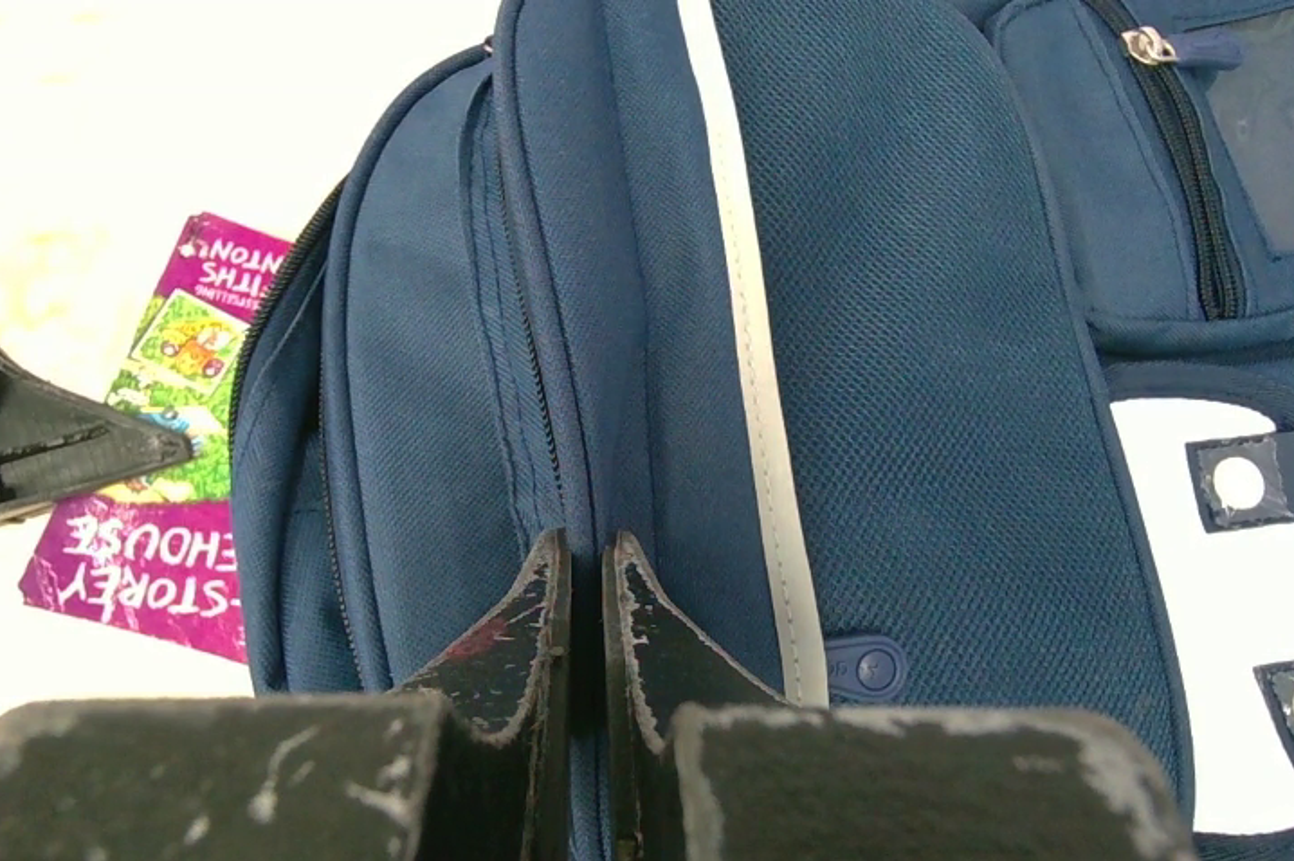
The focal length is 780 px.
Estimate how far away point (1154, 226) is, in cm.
28.1
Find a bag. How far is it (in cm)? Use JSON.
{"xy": [707, 226], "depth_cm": 20.1}
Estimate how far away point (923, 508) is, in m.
0.205
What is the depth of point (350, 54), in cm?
47.4
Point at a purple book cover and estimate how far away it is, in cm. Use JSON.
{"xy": [134, 562], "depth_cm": 41.9}
